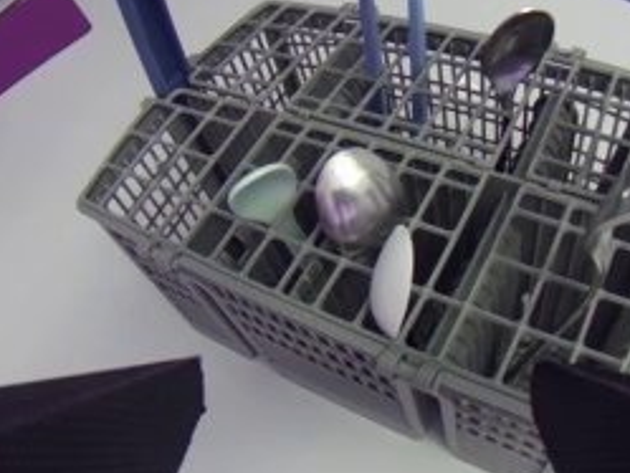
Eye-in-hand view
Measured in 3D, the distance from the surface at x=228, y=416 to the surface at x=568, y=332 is 0.19m.
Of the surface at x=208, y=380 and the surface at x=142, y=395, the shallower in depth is the surface at x=142, y=395.
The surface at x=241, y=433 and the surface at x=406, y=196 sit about 0.16m from each other.
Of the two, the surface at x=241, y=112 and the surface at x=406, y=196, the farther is the surface at x=241, y=112.
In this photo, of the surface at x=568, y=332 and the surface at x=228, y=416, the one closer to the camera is the surface at x=568, y=332.
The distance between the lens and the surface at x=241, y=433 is 0.28m.
